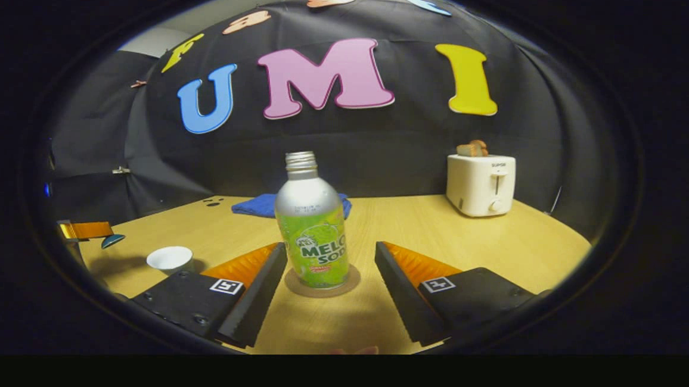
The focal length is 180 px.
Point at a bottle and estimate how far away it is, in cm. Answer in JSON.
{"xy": [308, 201], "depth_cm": 14.9}
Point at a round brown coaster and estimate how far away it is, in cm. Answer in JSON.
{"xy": [297, 287], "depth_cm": 18.6}
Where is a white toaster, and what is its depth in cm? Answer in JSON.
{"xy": [478, 197], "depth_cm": 28.6}
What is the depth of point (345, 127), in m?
0.47
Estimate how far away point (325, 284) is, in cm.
17.7
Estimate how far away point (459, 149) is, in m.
0.40
